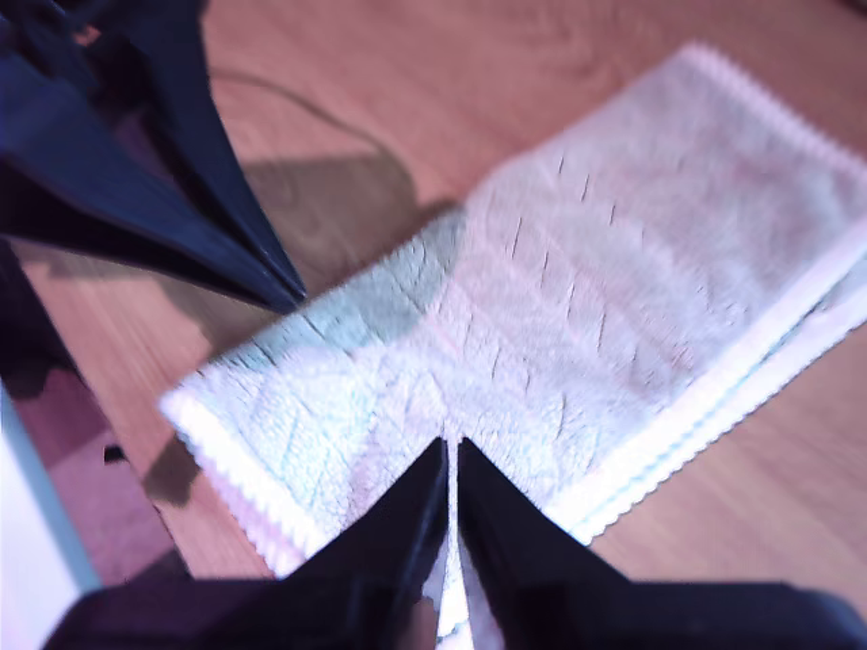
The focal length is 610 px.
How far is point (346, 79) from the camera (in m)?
0.33
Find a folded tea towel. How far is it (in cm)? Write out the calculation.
Pixel: (571, 286)
Edges: (461, 209), (651, 491)
Size in the image = √((651 - 461)² + (491 - 209)²) = 340 px
Actual size ≈ 14.0 cm
Distance from the camera = focal length · actual size / size in the image = 610 · 14.0 / 340 = 25.1 cm
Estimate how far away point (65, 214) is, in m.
0.17
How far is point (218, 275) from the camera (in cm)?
17.9
